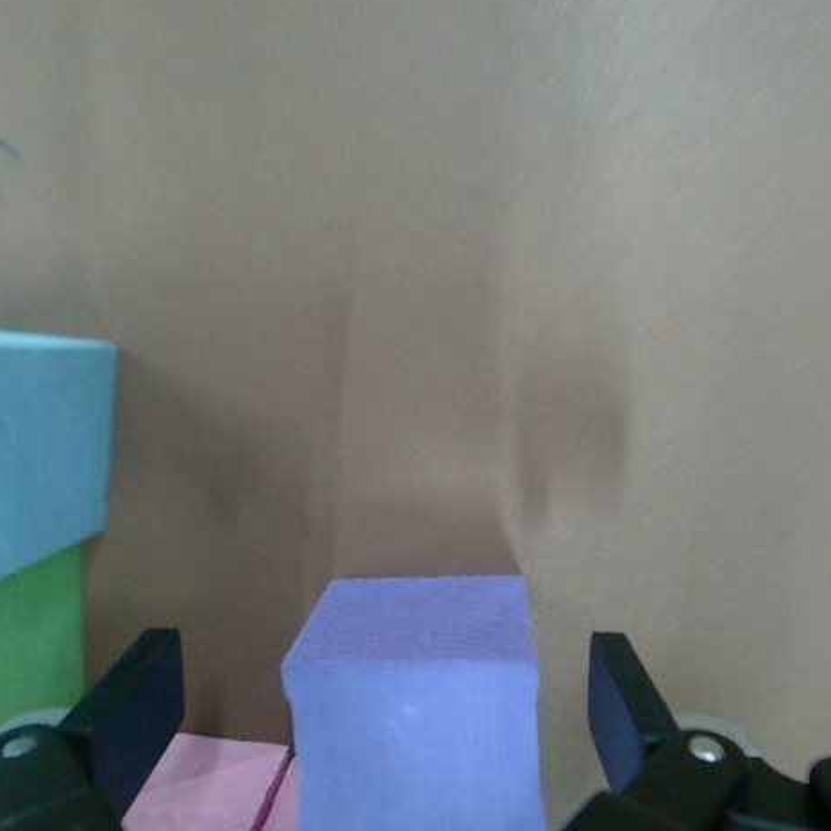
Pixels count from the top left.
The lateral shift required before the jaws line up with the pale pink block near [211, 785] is 6 cm left.
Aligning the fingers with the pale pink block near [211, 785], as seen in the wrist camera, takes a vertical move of 6 cm down.
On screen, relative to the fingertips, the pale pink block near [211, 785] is lower.
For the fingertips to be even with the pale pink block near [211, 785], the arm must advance 4 cm.
